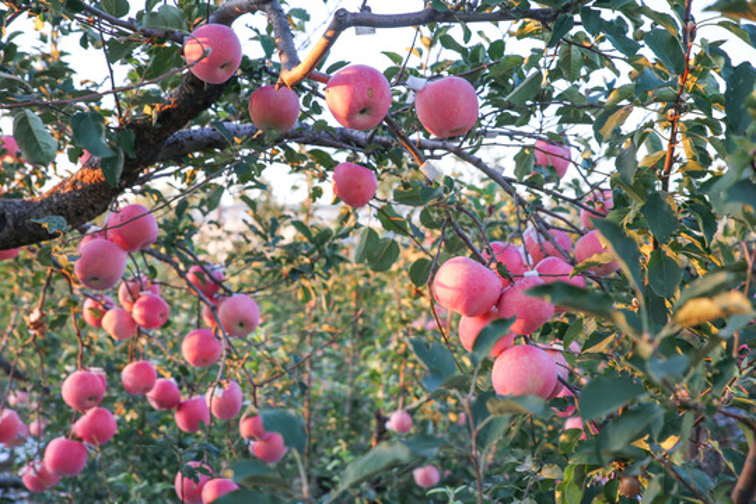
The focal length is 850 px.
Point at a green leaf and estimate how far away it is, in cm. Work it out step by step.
Pixel: (608, 395)
Edge pixels: (578, 406), (639, 382)
Apparent span = √((639 − 578)² + (406 − 382)²) = 66 px
Real span ≈ 5.8 cm
Distance from the camera = focal length × real span / apparent span = 850 × 5.8 / 66 = 74.7 cm
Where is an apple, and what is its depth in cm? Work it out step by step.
Pixel: (466, 287)
Edge pixels: (434, 277), (499, 296)
Apparent span = √((499 − 434)² + (296 − 277)²) = 68 px
Real span ≈ 9.0 cm
Distance from the camera = focal length × real span / apparent span = 850 × 9.0 / 68 = 112.5 cm
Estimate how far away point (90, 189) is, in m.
1.547
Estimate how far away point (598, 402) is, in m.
0.756
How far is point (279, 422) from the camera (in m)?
0.757
